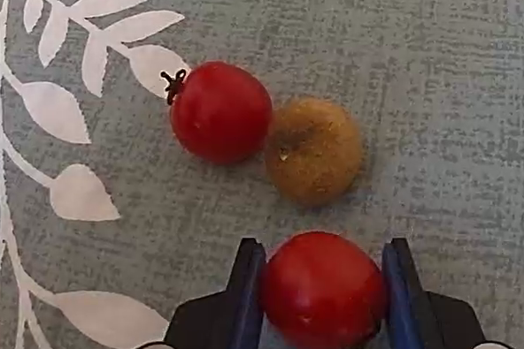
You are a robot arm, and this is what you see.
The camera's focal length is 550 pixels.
Query: Which vertical direction in the image is the red tomato located at x=323, y=293 from the small yellow-brown fruit located at x=314, y=152? Answer up or down.
Result: Down.
Query: With the gripper camera view in mind, would the small yellow-brown fruit located at x=314, y=152 be wider than 1.3 centimetres? (yes/no)
Result: Yes.
